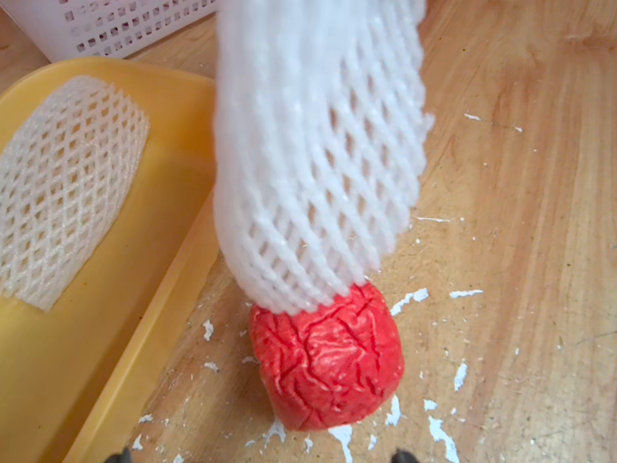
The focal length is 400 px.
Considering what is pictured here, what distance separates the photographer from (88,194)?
0.214m

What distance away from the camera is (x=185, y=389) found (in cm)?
20.1

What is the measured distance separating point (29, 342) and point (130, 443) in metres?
0.083

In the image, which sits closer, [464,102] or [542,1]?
[464,102]

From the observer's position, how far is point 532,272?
25.3 cm

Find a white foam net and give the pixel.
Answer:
(318,118)

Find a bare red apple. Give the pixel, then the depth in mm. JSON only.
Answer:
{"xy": [327, 358], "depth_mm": 147}

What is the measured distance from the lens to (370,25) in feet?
0.290

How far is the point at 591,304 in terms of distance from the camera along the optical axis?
24.3cm

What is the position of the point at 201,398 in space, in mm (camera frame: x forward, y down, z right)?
(200, 82, -56)

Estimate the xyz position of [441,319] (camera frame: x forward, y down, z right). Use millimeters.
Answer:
(233, 47, 73)

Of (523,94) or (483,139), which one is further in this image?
(523,94)

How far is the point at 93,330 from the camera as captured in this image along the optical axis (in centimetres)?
21.2

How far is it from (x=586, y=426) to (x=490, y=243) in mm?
101

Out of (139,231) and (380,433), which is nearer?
(380,433)

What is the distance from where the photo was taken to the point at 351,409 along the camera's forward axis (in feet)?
0.506

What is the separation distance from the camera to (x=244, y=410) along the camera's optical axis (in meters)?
0.198

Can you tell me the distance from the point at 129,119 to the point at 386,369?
20.4 cm

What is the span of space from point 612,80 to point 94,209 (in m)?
0.405
